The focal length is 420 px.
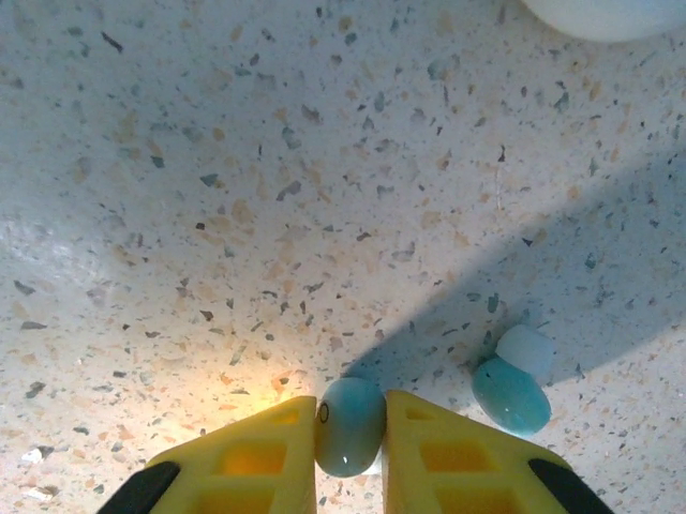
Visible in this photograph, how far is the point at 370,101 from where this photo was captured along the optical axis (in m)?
0.073

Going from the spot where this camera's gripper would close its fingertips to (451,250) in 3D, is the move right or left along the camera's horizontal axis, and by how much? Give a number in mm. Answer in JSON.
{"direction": "right", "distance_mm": 21}

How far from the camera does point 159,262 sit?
76mm

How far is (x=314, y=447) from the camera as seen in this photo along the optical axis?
76 mm

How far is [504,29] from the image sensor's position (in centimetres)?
7.4

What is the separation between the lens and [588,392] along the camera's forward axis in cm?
11.9

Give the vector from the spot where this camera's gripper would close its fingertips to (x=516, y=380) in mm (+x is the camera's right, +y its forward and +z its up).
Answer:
(38, 2, 7)

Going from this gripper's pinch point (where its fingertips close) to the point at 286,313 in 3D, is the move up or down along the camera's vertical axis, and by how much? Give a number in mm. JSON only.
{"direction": "up", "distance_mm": 24}

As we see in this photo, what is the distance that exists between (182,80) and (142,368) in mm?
55

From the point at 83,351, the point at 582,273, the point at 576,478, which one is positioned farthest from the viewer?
the point at 582,273

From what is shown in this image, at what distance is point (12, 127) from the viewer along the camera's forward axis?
0.206ft

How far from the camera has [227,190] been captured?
0.242 ft

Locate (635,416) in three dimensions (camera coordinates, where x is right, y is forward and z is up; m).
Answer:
(0.090, 0.129, -0.048)

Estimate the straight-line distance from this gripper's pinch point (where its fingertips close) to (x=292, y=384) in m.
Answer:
0.015

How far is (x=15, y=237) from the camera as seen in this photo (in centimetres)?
6.9

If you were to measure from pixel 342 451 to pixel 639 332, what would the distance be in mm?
89

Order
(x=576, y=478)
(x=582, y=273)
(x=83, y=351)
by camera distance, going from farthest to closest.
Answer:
(x=582, y=273) → (x=83, y=351) → (x=576, y=478)

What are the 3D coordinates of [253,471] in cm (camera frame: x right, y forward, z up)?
(-1.6, 7.3, -3.7)

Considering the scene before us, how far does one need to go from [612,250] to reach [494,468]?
0.066 meters

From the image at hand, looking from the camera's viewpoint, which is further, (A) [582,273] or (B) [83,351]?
(A) [582,273]

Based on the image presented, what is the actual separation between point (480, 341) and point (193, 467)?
6.9cm

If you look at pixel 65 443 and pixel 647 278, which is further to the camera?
pixel 647 278

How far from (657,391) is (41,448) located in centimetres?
16.3

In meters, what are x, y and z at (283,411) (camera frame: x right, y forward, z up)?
(-0.012, 0.081, -0.029)

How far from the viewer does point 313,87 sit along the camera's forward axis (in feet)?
0.231

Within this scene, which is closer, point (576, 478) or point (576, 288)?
point (576, 478)

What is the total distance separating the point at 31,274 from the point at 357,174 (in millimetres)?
60
